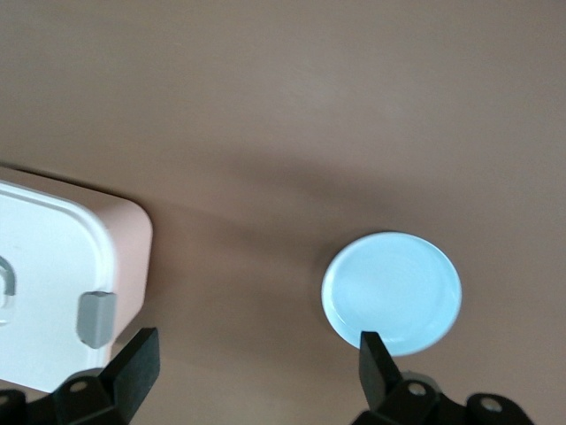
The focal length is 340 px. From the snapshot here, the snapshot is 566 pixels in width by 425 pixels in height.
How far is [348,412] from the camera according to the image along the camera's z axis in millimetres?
543

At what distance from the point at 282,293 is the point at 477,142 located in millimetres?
332

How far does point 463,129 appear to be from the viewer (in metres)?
0.425

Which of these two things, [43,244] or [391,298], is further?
[391,298]

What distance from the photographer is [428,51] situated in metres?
0.410

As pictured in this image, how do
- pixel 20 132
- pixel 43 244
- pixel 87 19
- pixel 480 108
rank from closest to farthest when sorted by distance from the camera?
pixel 43 244 → pixel 480 108 → pixel 87 19 → pixel 20 132

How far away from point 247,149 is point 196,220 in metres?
0.129

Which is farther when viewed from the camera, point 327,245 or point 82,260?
point 327,245

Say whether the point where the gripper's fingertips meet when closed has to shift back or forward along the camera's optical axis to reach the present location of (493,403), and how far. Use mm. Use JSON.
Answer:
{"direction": "back", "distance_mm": 69}

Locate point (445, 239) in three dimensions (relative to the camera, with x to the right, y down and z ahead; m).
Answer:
(0.216, 0.035, 0.460)

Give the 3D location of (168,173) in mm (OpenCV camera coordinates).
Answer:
(-166, -58, 485)

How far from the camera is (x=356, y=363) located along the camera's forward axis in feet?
1.704

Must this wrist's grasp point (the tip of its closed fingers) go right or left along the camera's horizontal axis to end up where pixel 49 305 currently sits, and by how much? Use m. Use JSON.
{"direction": "left", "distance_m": 0.243}

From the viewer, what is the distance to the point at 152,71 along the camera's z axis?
17.93 inches

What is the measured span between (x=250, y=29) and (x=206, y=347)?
1.538 ft

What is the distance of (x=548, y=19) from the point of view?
388 mm

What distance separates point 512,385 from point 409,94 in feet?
1.458

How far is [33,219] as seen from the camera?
1.129ft

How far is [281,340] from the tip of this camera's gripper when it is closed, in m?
0.387

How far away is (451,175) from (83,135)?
0.511 meters

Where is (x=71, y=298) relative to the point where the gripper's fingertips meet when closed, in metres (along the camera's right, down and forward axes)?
(-0.218, 0.031, 0.198)

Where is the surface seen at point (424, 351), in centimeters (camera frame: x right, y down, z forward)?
(20.6, 20.2, 50.1)

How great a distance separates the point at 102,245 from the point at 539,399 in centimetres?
62.8

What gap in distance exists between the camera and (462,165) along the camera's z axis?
1.428ft

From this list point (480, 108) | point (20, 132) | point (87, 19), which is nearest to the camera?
point (480, 108)

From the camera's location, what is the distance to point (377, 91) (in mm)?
427
